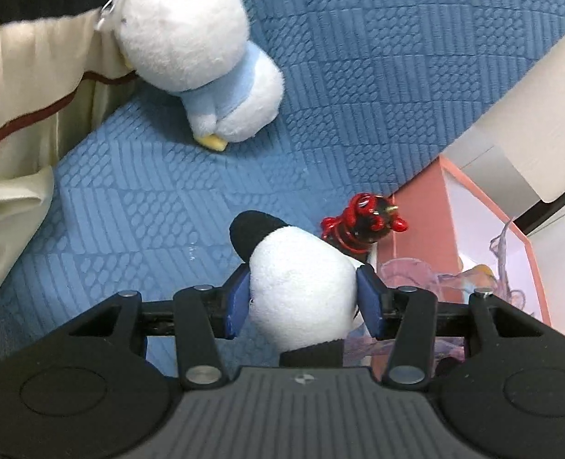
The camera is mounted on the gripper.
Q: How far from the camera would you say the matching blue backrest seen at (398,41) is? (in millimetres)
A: 311mm
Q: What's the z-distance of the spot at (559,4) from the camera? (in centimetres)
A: 21.7cm
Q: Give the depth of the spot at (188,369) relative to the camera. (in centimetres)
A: 6.8cm
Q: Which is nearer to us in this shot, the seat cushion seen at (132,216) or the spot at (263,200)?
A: the seat cushion seen at (132,216)
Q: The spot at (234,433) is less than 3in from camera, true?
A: yes
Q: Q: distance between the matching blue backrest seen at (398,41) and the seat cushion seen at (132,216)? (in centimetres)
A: 31.7cm
